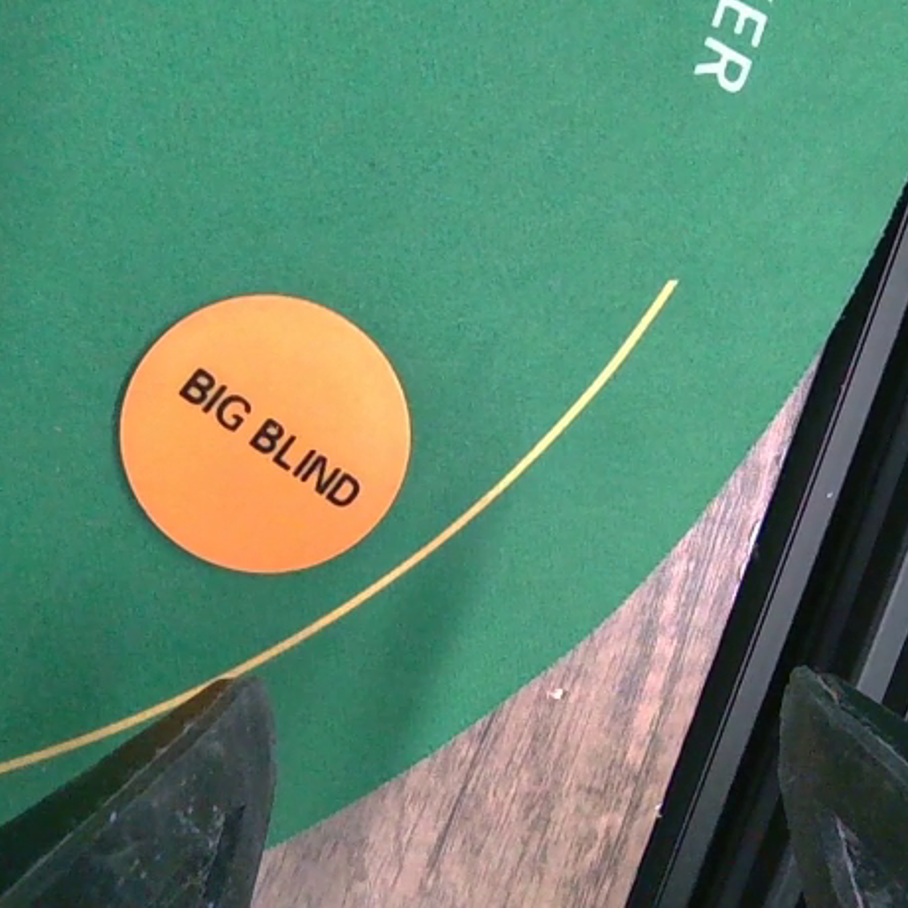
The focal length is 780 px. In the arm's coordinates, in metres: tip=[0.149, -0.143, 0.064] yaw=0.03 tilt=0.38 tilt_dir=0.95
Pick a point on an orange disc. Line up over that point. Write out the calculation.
Orange disc: at (267, 413)
Going straight down, the gripper lands at: (458, 580)
Offset right in the picture ~ -0.033 m
Offset up in the picture ~ 0.034 m
Picture right, in the arm's axes = (cos(yaw), sin(yaw)) = (cos(0.03), sin(0.03)) = (1.000, 0.030)
Picture up, in the arm's axes = (-sin(yaw), cos(yaw)) = (-0.030, 1.000)
Move = offset right * picture right + offset up * picture up = -0.033 * (1.000, 0.030) + 0.034 * (-0.030, 1.000) = (-0.034, 0.033) m
Target = tip + move = (0.149, -0.143) + (-0.034, 0.033) = (0.115, -0.110) m
Length of the move = sqrt((-0.034)**2 + 0.033**2) = 0.047 m
Already lined up (within 0.02 m)? 0.047 >= 0.02, so no
